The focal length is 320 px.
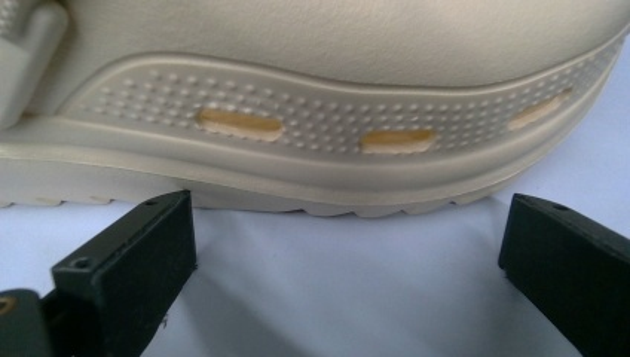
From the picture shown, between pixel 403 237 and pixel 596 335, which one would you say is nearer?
pixel 596 335

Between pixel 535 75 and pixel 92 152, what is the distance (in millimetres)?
106

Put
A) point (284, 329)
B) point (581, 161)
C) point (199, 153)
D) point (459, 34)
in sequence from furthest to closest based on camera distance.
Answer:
point (581, 161)
point (284, 329)
point (199, 153)
point (459, 34)

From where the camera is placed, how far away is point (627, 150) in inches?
5.43

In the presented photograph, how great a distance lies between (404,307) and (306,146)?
6.6 centimetres

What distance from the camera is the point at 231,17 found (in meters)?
0.063

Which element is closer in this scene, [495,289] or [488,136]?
[488,136]

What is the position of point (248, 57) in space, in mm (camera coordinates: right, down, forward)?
(-14, -26, 69)

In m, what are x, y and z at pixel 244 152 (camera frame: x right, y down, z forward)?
(-0.020, -0.007, 0.093)

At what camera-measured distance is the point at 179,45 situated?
2.69 inches

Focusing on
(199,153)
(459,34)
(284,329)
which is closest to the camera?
(459,34)

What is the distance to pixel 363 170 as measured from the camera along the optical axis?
0.082 m

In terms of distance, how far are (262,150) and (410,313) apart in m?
0.074

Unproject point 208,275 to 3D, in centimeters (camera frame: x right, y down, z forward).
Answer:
(-3.5, 3.2, 10.6)

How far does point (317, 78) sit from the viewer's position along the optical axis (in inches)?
2.37

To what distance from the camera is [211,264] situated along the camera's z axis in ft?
0.336

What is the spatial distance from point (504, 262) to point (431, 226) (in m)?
0.024

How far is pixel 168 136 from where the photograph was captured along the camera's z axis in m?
0.089

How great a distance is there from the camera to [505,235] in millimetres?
89

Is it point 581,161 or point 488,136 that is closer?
point 488,136

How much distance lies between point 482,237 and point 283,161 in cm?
7.1

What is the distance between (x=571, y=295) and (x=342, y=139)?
61mm

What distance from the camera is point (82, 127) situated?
7.5 centimetres
